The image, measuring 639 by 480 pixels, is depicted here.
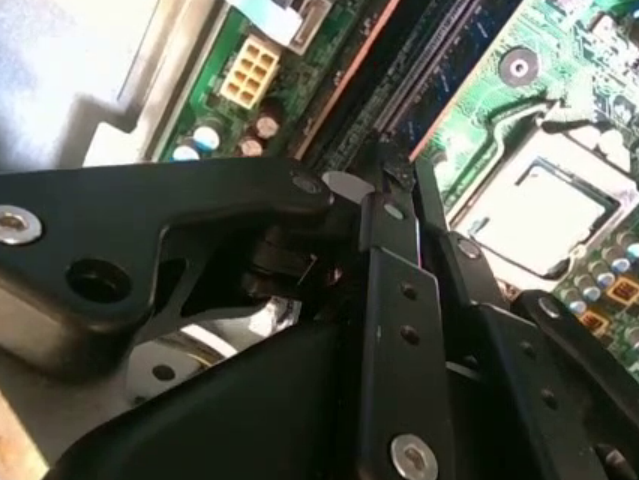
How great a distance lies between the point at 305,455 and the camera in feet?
0.22

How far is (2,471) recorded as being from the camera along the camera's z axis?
0.07m

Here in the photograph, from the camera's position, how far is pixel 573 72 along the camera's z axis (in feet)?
0.55

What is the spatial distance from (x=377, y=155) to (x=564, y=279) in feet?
0.32

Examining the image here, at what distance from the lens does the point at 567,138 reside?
17.7cm

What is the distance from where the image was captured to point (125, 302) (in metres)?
0.07

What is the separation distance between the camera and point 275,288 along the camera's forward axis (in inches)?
4.36

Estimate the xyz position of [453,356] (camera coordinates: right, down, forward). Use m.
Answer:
(0.023, 0.020, 0.101)

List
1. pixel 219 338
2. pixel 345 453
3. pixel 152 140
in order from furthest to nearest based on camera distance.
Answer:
1. pixel 219 338
2. pixel 152 140
3. pixel 345 453

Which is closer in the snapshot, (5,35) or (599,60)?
(599,60)

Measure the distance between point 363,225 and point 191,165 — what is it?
3.4 centimetres

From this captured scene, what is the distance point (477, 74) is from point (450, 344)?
0.318ft

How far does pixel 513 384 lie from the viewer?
3.22 inches

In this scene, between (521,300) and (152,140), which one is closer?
(521,300)

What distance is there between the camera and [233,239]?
0.339 ft

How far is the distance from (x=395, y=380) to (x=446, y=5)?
0.12m

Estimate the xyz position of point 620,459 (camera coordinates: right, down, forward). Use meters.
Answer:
(0.048, 0.035, 0.092)

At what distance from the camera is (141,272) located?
0.08m

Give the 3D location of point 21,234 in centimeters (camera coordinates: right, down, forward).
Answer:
(-3.5, -0.1, 7.3)

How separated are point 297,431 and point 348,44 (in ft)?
0.39

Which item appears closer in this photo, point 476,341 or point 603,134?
point 476,341

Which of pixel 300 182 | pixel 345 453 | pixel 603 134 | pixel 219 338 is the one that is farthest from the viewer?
pixel 219 338

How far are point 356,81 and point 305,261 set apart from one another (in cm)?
7.3
